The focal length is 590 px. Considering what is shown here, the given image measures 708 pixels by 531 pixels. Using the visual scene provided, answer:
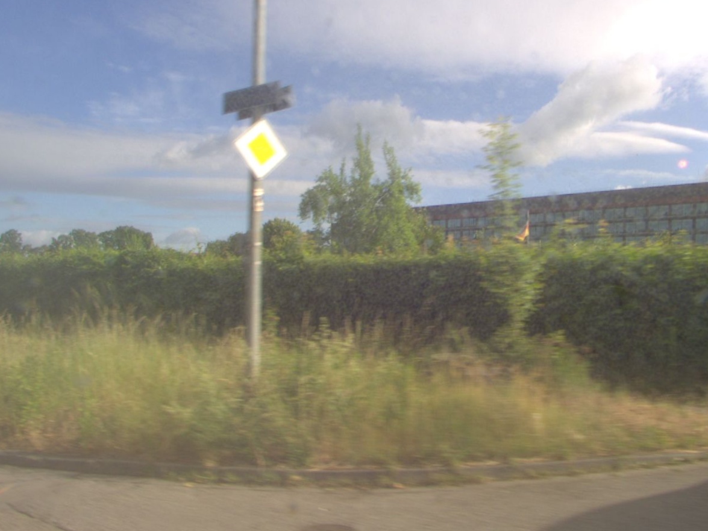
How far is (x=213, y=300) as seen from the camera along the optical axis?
13867mm

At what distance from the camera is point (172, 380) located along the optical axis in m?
6.80

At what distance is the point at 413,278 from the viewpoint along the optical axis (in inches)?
417

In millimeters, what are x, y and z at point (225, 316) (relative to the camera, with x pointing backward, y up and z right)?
(-13521, -1104, -2910)

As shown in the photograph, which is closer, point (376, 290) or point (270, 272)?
point (376, 290)

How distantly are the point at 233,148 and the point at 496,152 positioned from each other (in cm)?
335

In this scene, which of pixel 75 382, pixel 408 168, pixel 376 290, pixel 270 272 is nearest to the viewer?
pixel 75 382

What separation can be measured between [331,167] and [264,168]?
12.0m

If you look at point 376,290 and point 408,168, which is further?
point 408,168

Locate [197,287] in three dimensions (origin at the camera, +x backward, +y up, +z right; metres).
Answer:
(-14.21, -0.50, -3.69)

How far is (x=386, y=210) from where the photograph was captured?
61.4ft

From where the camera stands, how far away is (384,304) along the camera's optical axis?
11151 millimetres

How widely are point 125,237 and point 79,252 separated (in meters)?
7.27

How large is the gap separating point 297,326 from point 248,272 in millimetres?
1740

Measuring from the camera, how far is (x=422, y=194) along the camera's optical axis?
59.9 ft

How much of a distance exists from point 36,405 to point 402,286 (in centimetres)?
652

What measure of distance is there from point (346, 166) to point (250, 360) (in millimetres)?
9708

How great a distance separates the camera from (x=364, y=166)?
18074 millimetres

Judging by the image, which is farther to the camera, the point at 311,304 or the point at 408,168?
the point at 408,168

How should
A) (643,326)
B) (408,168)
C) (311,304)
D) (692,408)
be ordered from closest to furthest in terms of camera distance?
(692,408) < (643,326) < (311,304) < (408,168)

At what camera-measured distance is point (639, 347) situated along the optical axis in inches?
331

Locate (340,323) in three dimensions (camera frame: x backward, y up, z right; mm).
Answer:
(-11608, -1096, -252)

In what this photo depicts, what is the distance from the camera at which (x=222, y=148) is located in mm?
5673
